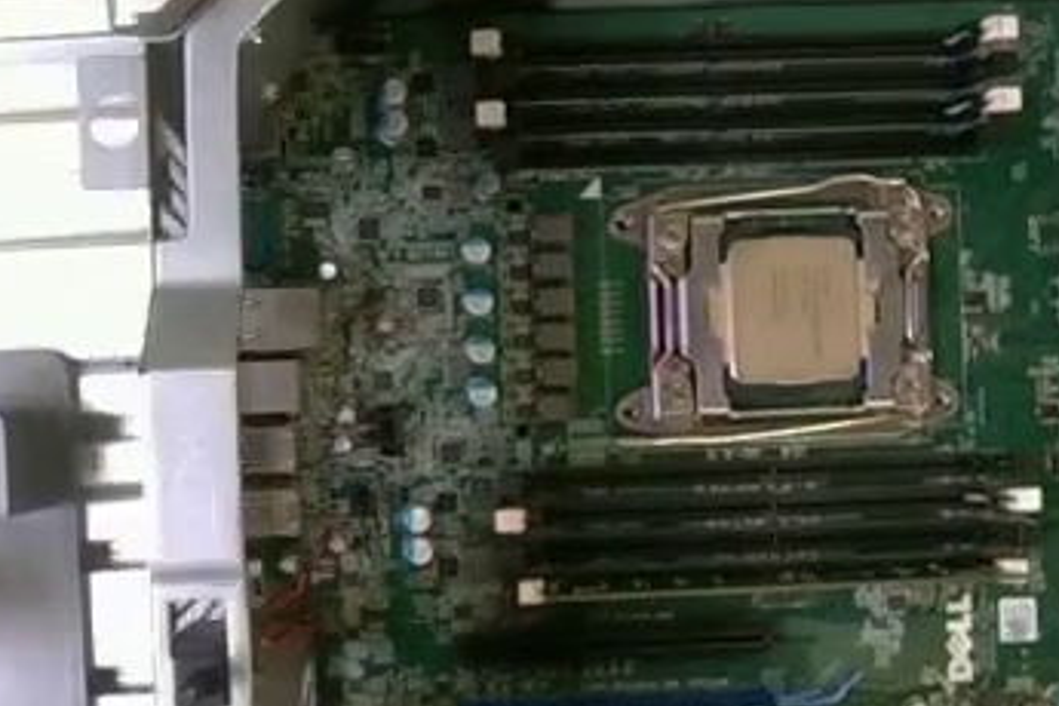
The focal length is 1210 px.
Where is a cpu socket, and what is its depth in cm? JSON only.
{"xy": [793, 290], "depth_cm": 35.1}
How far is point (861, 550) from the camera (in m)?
0.36
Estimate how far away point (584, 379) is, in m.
0.36
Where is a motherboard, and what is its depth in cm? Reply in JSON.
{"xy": [750, 391], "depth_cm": 35.3}
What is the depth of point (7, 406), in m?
0.37
